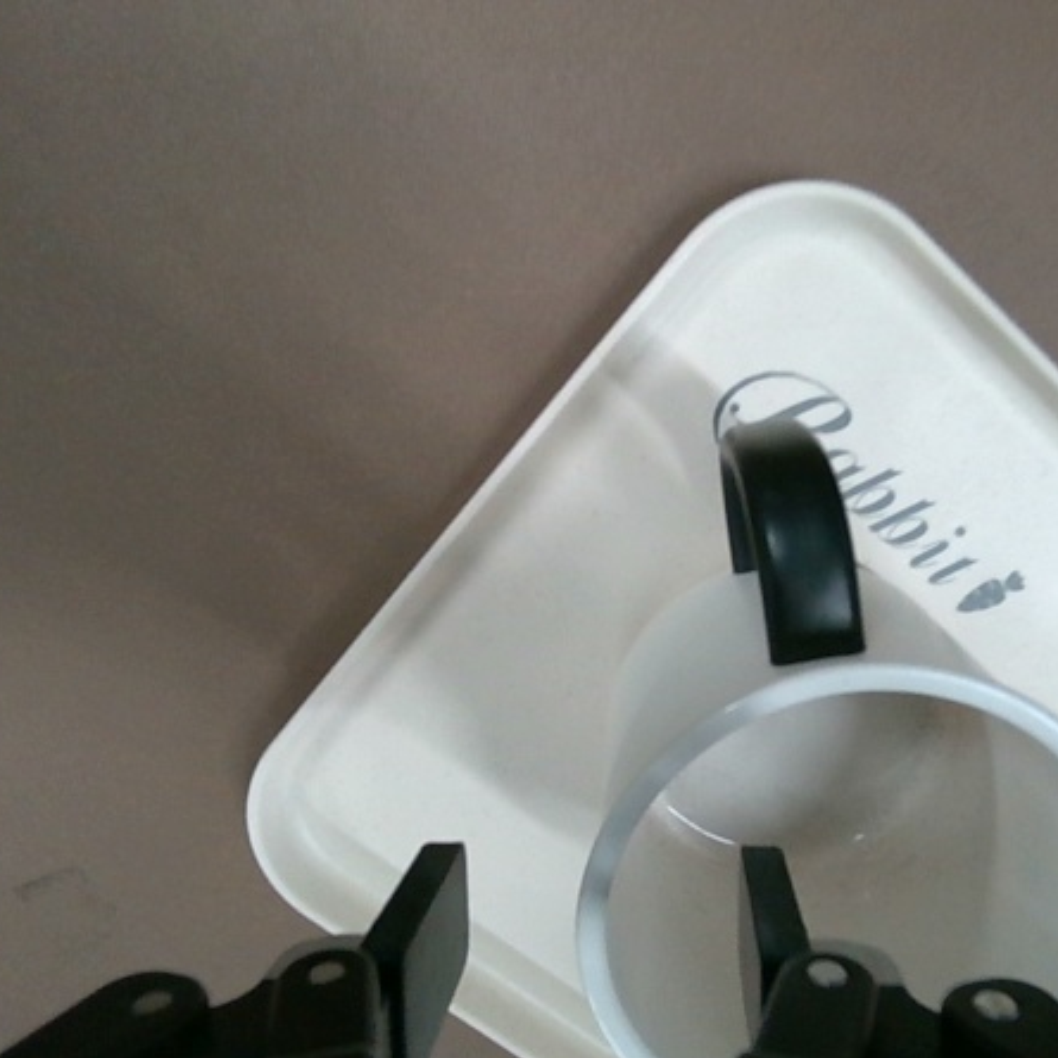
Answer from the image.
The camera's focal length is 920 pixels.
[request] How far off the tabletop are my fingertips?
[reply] around 76 mm
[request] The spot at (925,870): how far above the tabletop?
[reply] around 31 mm
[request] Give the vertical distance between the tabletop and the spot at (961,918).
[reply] around 51 mm
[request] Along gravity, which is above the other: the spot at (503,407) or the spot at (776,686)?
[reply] the spot at (776,686)
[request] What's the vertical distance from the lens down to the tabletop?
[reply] around 217 mm
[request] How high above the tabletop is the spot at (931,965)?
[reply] around 58 mm
